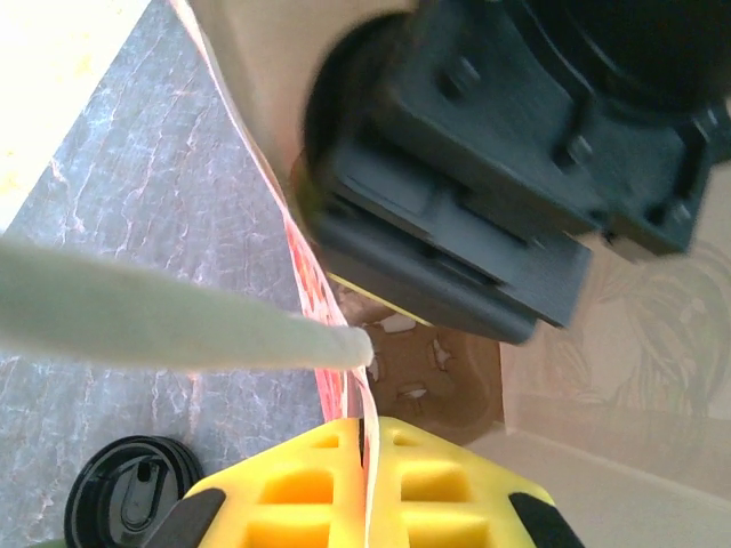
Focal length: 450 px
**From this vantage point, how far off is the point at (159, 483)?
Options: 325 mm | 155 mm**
325 mm

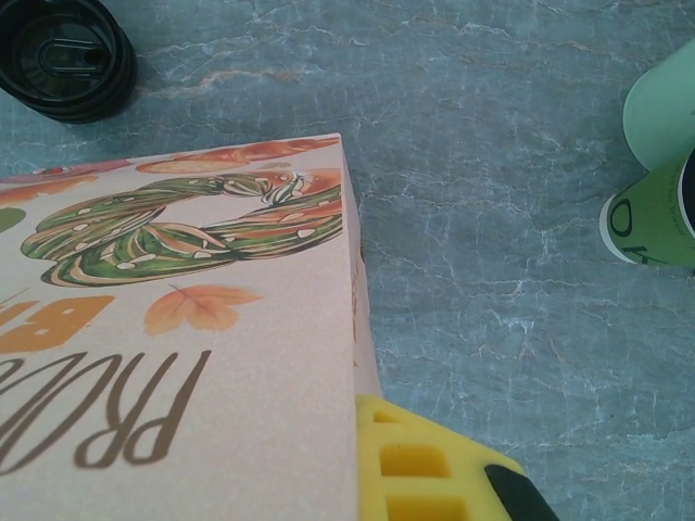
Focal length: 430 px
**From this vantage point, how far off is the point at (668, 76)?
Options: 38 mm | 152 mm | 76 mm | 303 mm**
303 mm

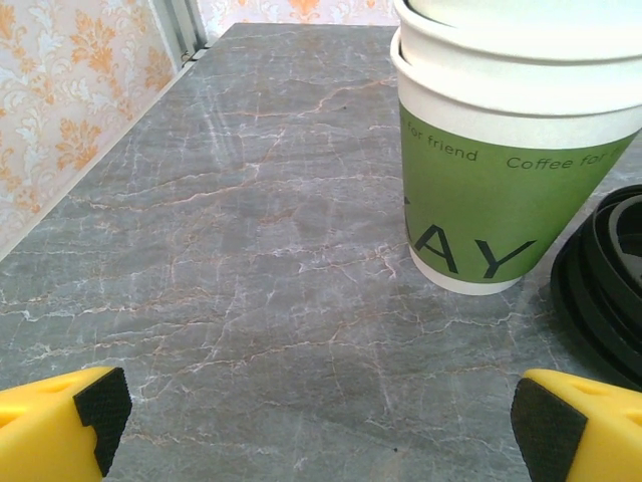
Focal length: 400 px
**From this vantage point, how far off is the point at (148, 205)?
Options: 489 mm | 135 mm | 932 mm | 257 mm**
257 mm

